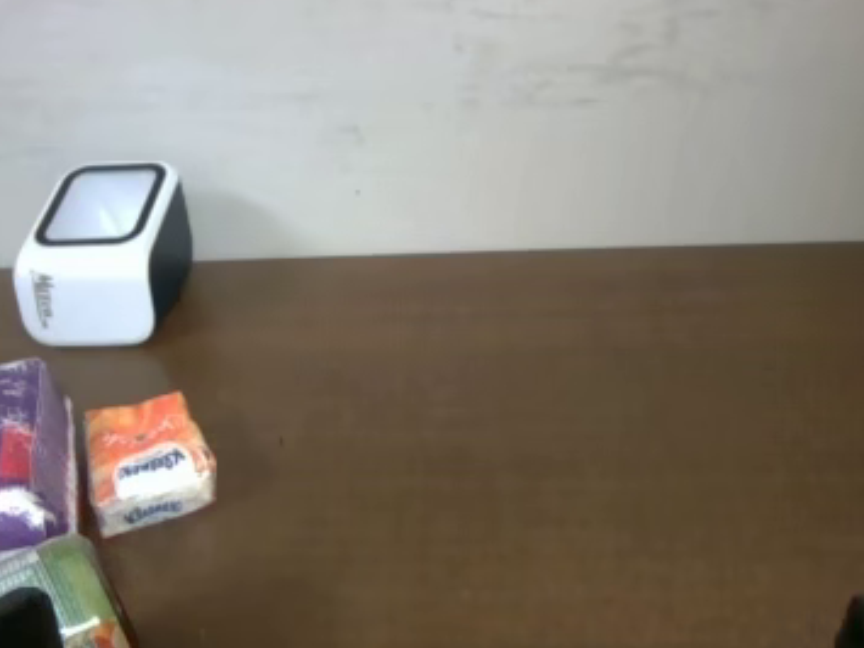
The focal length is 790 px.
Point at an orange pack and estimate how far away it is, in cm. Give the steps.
Pixel: (149, 454)
Opposite edges: (90, 475), (206, 450)
Size in the image = √((206 - 90)² + (475 - 450)²) = 119 px
Physical size ≈ 5.3 cm
Distance from the camera = focal length · physical size / size in the image = 790 · 5.3 / 119 = 35.2 cm
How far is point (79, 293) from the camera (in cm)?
50.3
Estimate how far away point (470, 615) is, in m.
0.312
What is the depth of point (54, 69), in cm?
57.5
